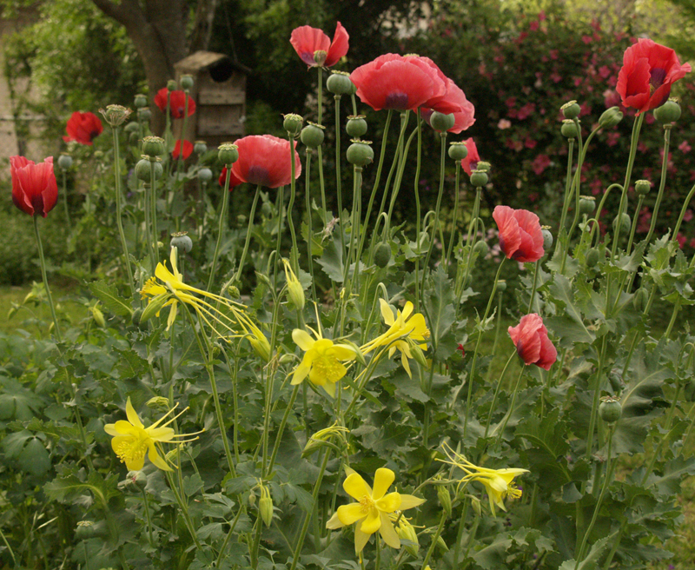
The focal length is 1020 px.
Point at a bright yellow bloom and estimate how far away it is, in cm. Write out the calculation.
Position in the image: (142, 439)
Edges: (103, 429), (196, 439)
Size in the image = √((196 − 103)² + (439 − 429)²) = 94 px
True size ≈ 7.6 cm
Distance = focal length × true size ÷ size in the image = 1020 × 7.6 ÷ 94 = 82.5 cm
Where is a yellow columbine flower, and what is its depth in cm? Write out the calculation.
Position in the image: (372, 508)
Edges: (331, 528), (394, 478)
Size in the image = √((394 − 331)² + (528 − 478)²) = 80 px
True size ≈ 6.4 cm
Distance = focal length × true size ÷ size in the image = 1020 × 6.4 ÷ 80 = 81.6 cm
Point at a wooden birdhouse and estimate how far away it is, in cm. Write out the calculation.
Position in the image: (215, 97)
Edges: (209, 51), (220, 143)
Size in the image = √((220 − 209)² + (143 − 51)²) = 93 px
True size ≈ 28.6 cm
Distance = focal length × true size ÷ size in the image = 1020 × 28.6 ÷ 93 = 313.7 cm
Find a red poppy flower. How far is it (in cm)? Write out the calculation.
Position in the image: (399, 82)
Edges: (353, 82), (445, 82)
Size in the image = 445 − 353 = 92 px
True size ≈ 9.3 cm
Distance = focal length × true size ÷ size in the image = 1020 × 9.3 ÷ 92 = 103.1 cm
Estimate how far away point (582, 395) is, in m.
1.184
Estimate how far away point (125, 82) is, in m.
4.517
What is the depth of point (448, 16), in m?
4.020
